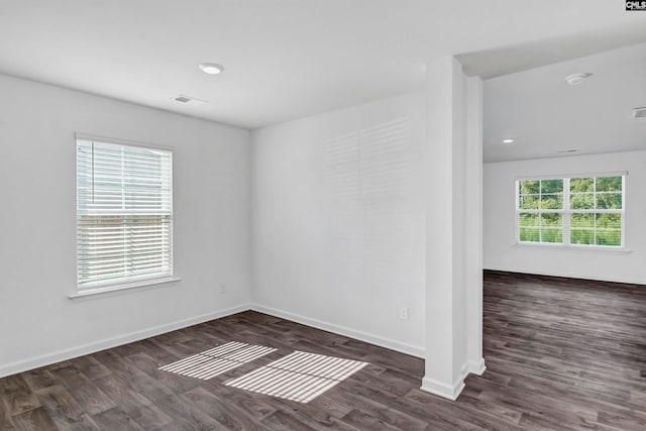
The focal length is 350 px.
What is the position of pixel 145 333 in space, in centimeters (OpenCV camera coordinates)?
(-191, 127, 382)

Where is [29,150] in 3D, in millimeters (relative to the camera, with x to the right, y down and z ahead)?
(-2521, -555, 3043)

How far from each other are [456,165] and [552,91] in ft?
5.13

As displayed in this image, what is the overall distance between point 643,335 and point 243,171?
5.07m

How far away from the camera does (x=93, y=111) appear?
11.2 feet

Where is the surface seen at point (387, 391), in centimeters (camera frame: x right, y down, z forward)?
(49, 134, 270)

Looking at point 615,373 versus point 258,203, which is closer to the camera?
point 615,373

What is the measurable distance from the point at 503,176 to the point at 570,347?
5.23 meters

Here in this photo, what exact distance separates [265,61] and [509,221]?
714 cm

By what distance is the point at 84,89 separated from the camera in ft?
10.7

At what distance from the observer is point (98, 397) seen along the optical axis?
2.62m

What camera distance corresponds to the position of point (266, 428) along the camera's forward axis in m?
2.25

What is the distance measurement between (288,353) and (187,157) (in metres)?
2.50

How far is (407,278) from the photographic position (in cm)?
340

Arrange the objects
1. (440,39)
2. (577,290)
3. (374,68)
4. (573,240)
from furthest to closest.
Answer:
(573,240), (577,290), (374,68), (440,39)

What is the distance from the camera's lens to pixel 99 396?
2635 mm

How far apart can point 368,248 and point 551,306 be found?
3290 mm

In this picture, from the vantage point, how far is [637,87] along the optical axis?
10.6 feet

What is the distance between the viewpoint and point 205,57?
260cm

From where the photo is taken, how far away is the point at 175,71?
2854 millimetres

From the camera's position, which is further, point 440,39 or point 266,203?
point 266,203

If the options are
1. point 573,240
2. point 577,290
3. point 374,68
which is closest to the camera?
point 374,68

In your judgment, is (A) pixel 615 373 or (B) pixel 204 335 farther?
(B) pixel 204 335
